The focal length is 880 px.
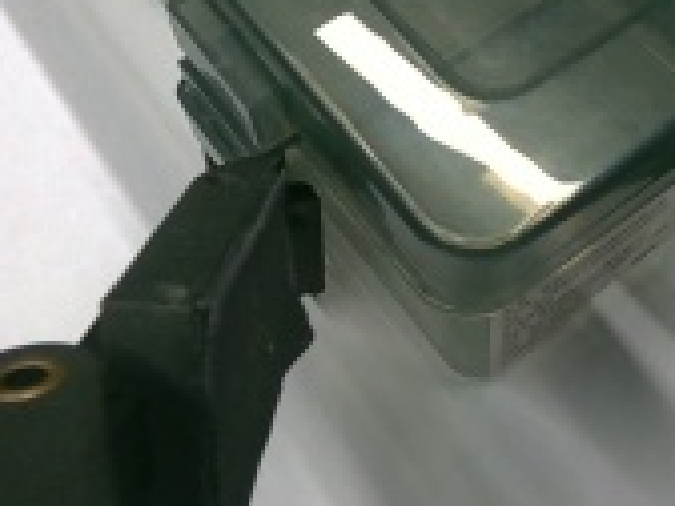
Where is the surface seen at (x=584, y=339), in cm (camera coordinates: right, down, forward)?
(3.6, 1.2, 12.4)

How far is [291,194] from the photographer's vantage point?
0.092 metres

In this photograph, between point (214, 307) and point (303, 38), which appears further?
point (303, 38)

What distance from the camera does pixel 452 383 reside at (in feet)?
0.409

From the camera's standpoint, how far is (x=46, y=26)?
6.57 inches

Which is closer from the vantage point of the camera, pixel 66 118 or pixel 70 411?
pixel 70 411

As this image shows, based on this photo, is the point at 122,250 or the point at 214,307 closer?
the point at 214,307

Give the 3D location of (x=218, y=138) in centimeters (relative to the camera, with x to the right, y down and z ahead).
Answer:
(-1.3, -1.3, 9.9)

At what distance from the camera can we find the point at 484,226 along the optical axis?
0.086 m

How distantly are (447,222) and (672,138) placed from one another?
0.027m

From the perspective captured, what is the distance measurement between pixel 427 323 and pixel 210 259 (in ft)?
0.091

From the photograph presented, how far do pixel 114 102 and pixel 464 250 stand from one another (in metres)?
0.091

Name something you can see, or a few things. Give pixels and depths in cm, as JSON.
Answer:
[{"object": "latch", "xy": [218, 110], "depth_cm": 9.7}]

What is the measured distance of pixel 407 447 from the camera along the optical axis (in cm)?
12.2

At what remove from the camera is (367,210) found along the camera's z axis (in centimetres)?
8.6

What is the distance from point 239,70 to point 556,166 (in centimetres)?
3.4

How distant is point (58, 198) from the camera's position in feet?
0.487

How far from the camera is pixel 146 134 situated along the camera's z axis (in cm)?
15.2
